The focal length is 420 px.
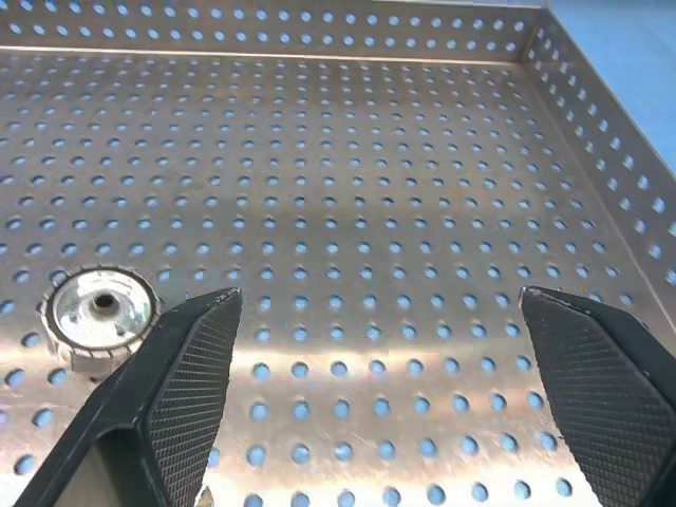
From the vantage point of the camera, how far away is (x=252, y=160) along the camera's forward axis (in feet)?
0.838

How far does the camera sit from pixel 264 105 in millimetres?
290

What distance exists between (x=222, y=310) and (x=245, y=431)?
3.63 inches

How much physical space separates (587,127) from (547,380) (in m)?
0.243

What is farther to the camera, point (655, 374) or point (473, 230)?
point (473, 230)

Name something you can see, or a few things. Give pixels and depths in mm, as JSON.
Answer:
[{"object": "roller", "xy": [99, 315], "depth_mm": 165}]

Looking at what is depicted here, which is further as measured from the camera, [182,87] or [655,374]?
[182,87]

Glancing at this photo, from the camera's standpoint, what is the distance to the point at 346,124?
0.928ft

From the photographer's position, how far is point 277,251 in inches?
8.46

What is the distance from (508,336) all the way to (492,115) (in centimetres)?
18.0

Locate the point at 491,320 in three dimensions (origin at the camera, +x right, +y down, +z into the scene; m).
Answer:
(0.077, 0.032, 0.201)

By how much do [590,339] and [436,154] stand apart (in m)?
0.213

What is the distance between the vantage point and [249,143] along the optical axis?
0.267 metres

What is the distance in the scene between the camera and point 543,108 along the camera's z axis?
0.311m

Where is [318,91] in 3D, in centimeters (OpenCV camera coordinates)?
(-1.0, -11.9, 30.4)

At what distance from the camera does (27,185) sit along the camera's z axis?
0.757ft

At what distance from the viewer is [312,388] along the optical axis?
173 millimetres

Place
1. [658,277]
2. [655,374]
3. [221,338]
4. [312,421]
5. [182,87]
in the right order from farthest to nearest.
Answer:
[182,87] > [658,277] > [312,421] > [221,338] > [655,374]
